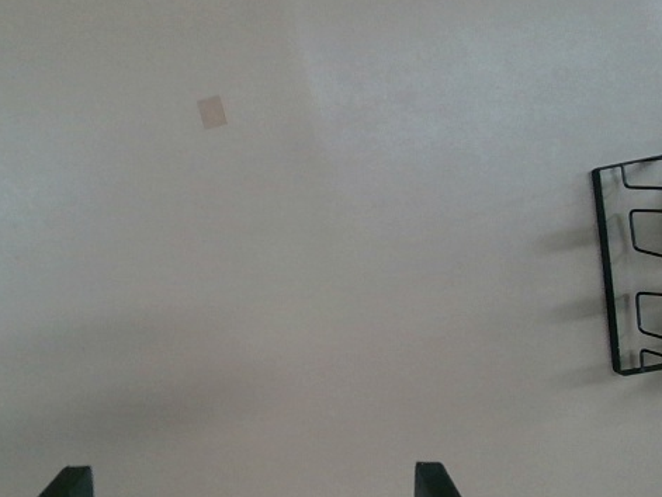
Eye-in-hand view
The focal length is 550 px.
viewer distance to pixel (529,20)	58cm.
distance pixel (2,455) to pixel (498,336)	56cm.
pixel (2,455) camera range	56cm.
